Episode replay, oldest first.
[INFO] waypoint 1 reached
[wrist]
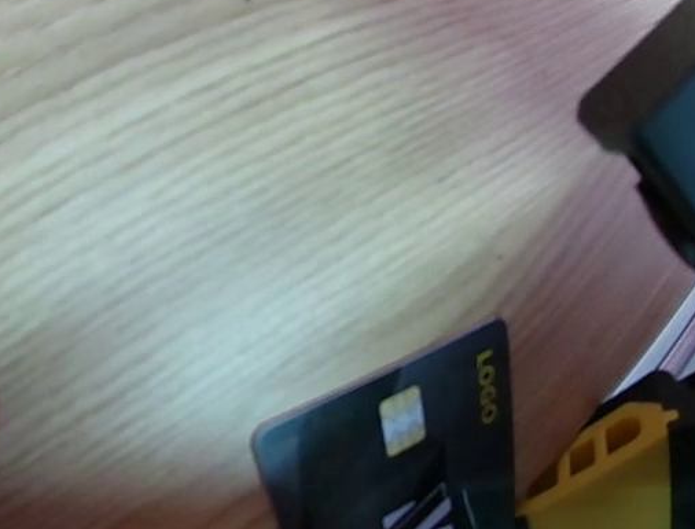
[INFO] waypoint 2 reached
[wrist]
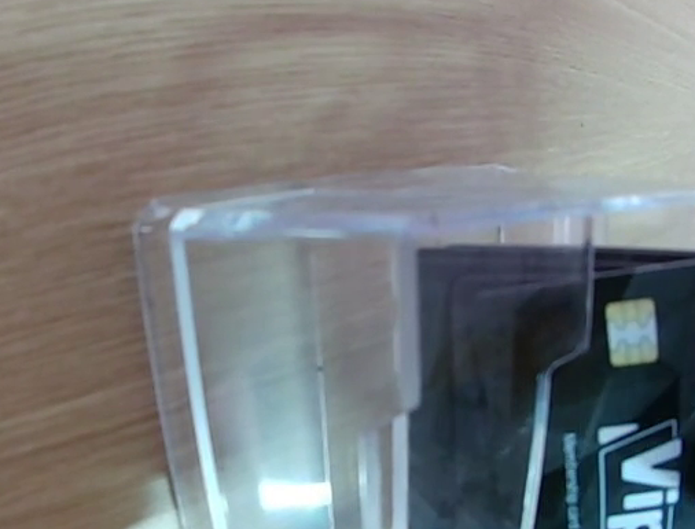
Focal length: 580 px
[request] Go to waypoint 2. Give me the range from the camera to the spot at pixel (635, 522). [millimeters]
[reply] About 92 mm from the camera.
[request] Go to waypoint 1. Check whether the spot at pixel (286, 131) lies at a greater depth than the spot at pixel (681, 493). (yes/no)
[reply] no
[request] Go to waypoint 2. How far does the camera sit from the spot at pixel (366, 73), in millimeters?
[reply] Looks like 116 mm.
